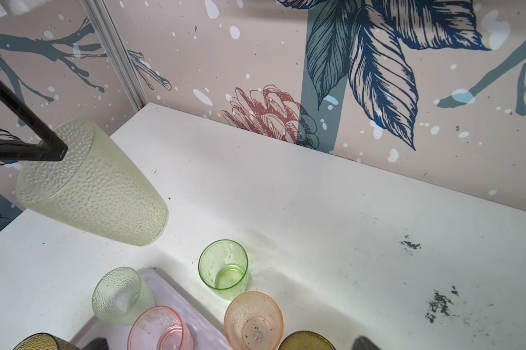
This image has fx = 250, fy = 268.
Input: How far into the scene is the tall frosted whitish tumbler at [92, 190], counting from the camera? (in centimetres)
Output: About 18.2 cm.
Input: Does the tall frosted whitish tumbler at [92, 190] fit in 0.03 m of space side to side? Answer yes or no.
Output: No
